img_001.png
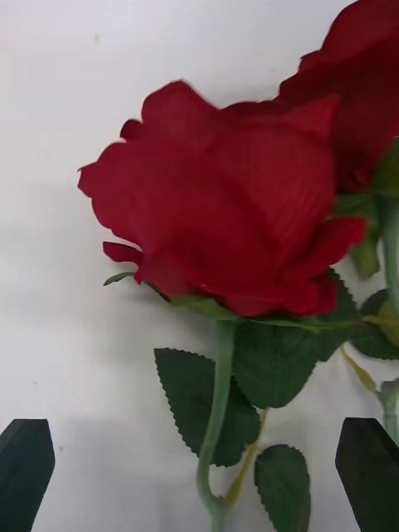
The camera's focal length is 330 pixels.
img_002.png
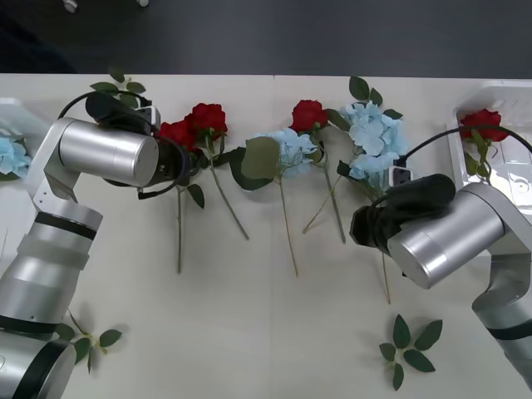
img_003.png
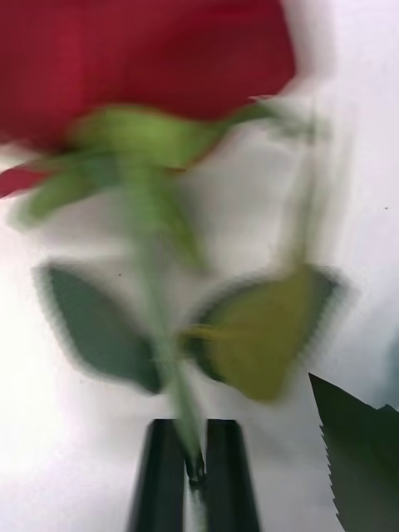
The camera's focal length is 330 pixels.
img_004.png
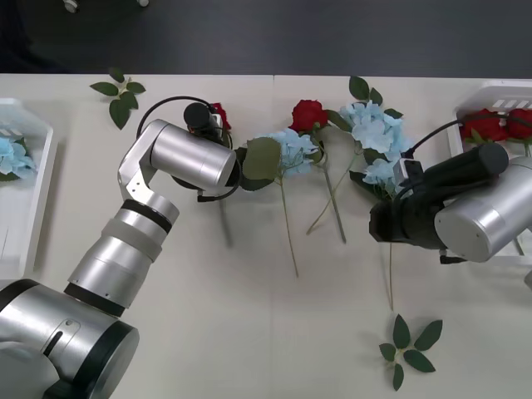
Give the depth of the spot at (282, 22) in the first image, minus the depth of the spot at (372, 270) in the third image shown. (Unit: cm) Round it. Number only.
3
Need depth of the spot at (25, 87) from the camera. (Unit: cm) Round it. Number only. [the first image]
14
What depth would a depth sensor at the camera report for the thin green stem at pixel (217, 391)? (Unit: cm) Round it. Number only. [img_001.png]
12
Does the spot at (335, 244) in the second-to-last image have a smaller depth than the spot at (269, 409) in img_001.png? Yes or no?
Yes.
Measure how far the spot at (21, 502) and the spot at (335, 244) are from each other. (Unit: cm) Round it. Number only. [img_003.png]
15
